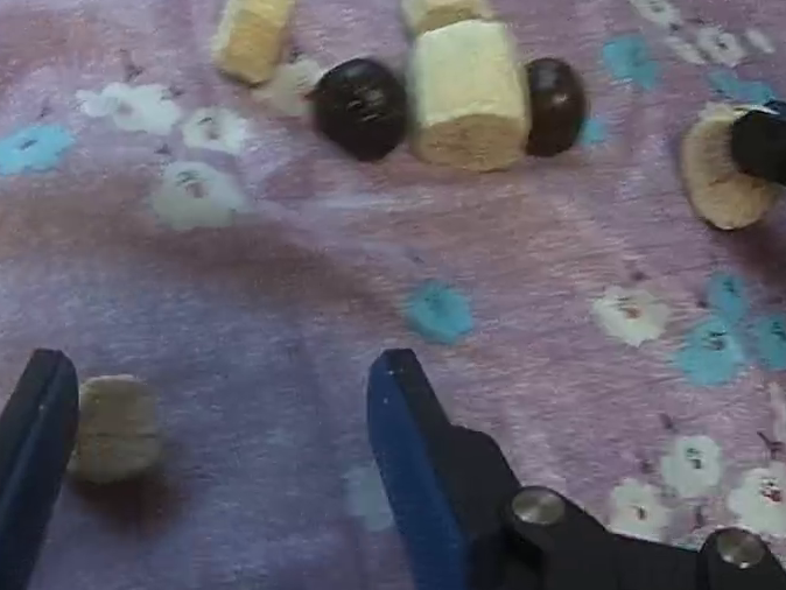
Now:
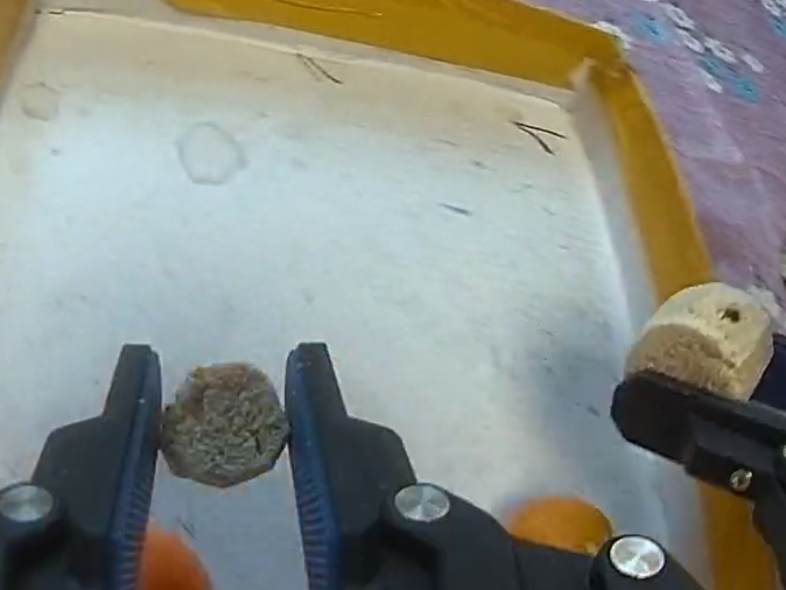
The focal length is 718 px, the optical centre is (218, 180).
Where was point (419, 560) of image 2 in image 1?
on the gripper
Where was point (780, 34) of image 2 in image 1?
out of view
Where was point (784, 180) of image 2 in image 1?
out of view
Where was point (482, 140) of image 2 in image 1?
out of view
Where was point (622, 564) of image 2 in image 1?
on the gripper
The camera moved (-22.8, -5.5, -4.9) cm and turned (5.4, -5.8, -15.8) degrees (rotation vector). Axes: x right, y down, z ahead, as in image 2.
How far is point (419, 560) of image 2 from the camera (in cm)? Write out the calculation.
Same point in image 1: it moves with the camera, so can't triangulate
Estimated depth ≈ 7.2 cm
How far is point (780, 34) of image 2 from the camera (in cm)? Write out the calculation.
Same point in image 1: out of view, so can't triangulate
Estimated depth ≈ 39.8 cm
